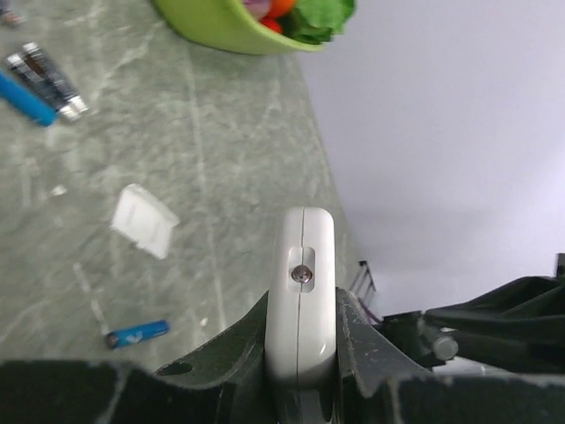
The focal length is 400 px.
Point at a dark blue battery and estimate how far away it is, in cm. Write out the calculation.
Location: (128, 337)
Edges: (106, 341), (169, 327)
Span in the image = √((169 − 106)² + (341 − 327)²) = 65 px
True span ≈ 4.2 cm
Depth = focal length × true span / span in the image = 400 × 4.2 / 65 = 25.8 cm
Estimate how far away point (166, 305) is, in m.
0.29
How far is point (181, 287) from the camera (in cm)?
30.6
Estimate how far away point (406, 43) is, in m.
0.72
